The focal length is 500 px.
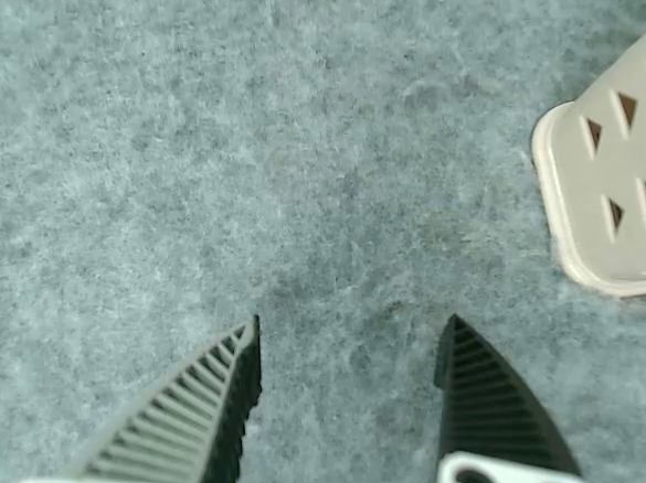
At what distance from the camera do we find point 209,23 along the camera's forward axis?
17.8 cm

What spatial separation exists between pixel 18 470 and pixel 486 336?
0.507ft

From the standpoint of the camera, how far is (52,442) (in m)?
0.156

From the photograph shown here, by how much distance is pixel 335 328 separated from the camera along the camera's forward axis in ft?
0.527

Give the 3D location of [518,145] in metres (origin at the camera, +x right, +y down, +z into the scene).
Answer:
(0.065, -0.032, 0.169)

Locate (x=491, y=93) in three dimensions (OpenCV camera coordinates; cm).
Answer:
(5.7, -5.0, 17.2)

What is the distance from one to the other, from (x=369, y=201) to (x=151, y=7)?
10.5 centimetres

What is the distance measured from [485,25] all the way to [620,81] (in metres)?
0.062

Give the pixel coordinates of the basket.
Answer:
[605,171]

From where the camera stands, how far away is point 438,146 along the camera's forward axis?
16.9cm

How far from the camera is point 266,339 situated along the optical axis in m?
0.160

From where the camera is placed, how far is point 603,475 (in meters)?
0.153

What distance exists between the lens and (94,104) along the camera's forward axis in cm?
17.4

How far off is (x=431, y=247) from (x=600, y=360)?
0.063 metres

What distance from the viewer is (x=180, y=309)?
0.532 feet
